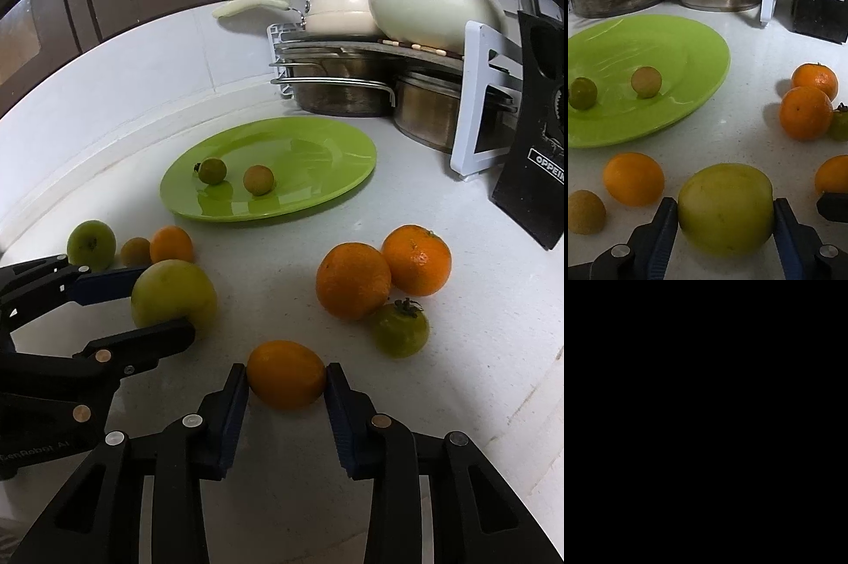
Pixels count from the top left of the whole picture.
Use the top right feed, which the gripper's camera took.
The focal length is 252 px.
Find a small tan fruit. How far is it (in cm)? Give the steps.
Pixel: (646, 81)
Edge pixels: (632, 89), (661, 75)
Apparent size = √((661 - 632)² + (89 - 75)²) = 32 px
True size ≈ 2.6 cm
Distance = focal length × true size / apparent size = 252 × 2.6 / 32 = 20.5 cm
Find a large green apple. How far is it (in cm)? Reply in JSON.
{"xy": [725, 210], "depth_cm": 10.3}
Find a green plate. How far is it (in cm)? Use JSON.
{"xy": [685, 46], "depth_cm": 25.9}
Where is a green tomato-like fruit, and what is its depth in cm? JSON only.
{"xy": [844, 123], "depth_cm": 17.6}
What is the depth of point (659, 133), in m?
0.189
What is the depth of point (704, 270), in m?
0.126
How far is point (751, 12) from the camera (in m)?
0.362
